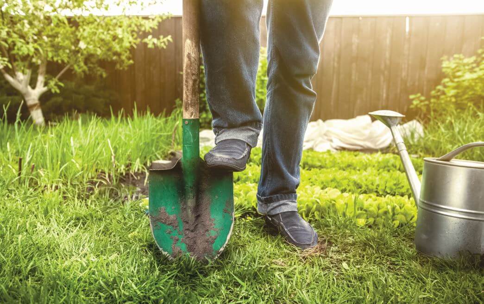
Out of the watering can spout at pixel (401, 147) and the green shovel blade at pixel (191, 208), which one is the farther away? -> watering can spout
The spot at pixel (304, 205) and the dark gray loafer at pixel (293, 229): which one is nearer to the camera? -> dark gray loafer at pixel (293, 229)
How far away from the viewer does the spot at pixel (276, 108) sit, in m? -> 1.45
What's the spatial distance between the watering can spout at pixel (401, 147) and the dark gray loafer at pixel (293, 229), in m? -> 0.44
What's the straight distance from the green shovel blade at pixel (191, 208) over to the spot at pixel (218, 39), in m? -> 0.49
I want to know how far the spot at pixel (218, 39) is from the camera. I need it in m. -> 1.28
